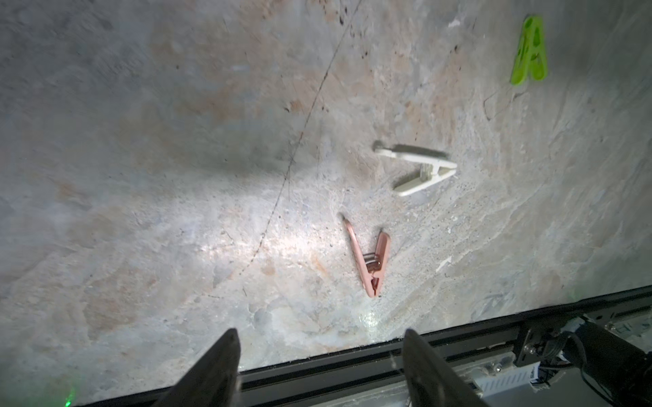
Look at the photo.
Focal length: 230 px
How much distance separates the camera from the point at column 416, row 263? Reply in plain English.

23.5 cm, roughly.

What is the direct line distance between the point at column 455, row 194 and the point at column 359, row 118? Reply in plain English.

Straight line: 12.3 cm.

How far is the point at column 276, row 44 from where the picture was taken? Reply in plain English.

Its depth is about 15.2 cm.

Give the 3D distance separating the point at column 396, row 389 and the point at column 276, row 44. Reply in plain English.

roughly 34.6 cm

